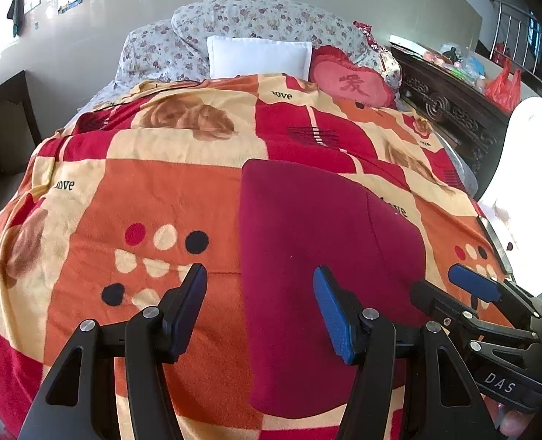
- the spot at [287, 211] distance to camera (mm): 216
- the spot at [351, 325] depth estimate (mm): 73
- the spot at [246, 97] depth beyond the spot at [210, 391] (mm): 299
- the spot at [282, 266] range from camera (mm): 182
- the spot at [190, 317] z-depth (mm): 88
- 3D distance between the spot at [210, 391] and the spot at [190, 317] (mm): 135
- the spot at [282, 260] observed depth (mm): 185
